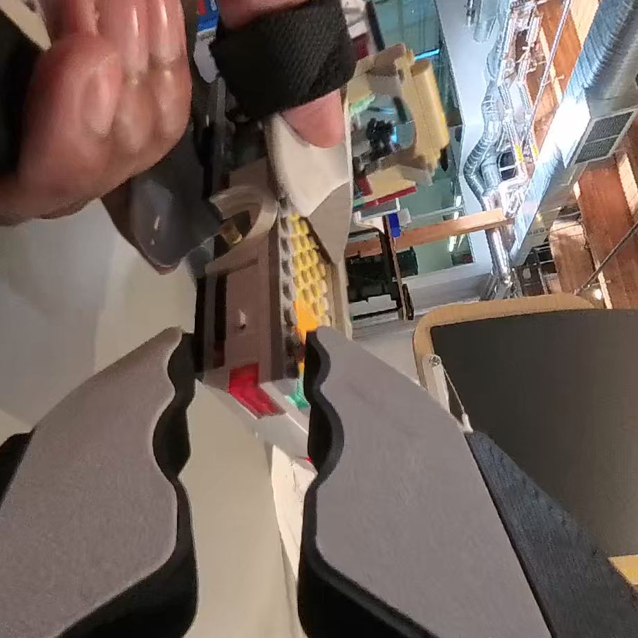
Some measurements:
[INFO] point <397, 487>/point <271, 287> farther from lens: point <271, 287>
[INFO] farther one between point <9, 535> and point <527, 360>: point <527, 360>
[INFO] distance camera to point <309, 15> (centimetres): 14
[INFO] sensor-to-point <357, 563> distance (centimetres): 7
